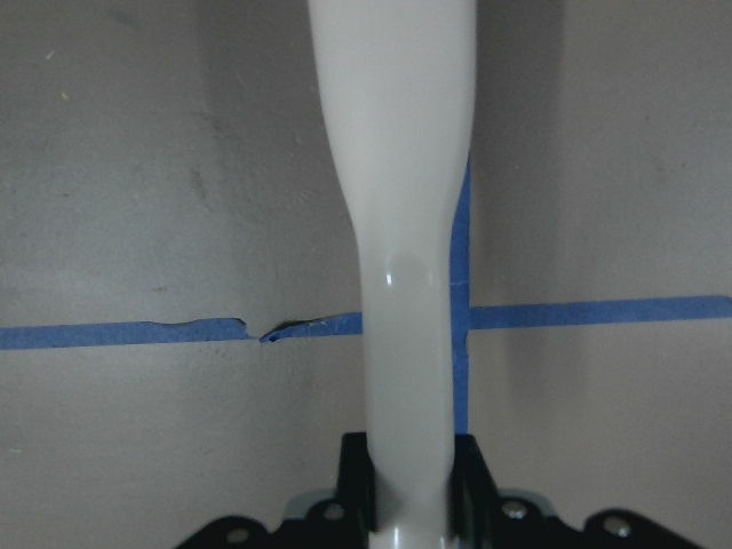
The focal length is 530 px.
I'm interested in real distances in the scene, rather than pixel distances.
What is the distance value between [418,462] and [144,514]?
0.594 ft

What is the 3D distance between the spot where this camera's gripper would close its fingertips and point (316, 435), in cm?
8.0

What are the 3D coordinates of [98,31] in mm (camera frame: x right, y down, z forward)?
(-88, -80, 174)

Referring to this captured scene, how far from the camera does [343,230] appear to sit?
0.197 metres

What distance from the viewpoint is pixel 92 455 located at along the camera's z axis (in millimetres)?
238

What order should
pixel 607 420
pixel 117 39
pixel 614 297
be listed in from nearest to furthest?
pixel 117 39 < pixel 614 297 < pixel 607 420

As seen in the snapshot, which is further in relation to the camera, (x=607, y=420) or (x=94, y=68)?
(x=607, y=420)

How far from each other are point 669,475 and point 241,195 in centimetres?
22.1

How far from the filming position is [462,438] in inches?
6.03

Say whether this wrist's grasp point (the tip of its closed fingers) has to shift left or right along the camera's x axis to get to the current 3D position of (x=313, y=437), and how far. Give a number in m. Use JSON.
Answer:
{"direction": "left", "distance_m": 0.036}

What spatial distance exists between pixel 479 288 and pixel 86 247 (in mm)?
151

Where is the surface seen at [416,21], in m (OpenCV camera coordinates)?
(0.011, -0.054, 0.113)

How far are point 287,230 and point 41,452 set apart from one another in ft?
0.514

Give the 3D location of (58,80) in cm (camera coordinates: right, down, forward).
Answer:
(-10.5, -6.7, 17.9)

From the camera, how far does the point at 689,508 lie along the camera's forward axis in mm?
244

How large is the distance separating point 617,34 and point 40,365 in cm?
25.1

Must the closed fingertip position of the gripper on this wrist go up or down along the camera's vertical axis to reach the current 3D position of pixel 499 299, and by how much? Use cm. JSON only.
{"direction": "up", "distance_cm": 4.9}

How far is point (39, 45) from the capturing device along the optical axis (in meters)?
0.175

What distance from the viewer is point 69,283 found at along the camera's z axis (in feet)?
0.680

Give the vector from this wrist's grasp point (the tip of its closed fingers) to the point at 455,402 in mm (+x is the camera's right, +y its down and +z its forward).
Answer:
(25, -5, 64)

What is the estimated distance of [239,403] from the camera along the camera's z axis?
0.226 metres

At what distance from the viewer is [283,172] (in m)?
0.190

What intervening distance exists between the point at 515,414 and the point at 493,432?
13mm

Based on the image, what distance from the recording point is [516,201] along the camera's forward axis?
19.2 cm

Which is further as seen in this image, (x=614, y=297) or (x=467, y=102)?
(x=614, y=297)

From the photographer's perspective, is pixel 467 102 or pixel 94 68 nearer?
pixel 467 102

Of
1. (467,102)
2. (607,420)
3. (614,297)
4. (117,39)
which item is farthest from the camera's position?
(607,420)
